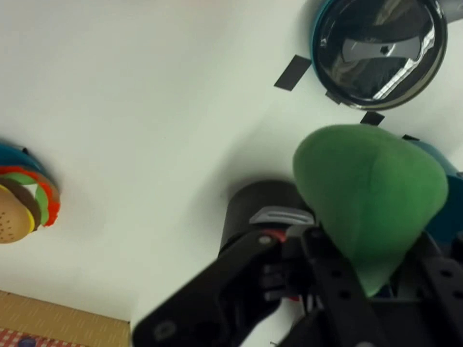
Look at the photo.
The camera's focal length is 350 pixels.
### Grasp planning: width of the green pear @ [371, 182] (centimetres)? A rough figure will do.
Approx. 5 centimetres

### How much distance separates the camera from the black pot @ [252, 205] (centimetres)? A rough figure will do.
Approx. 35 centimetres

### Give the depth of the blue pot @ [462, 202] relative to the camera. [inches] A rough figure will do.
Approx. 14 inches

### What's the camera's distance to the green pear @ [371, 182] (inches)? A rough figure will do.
Approx. 5 inches

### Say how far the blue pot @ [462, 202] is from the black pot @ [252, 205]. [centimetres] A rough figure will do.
Approx. 22 centimetres

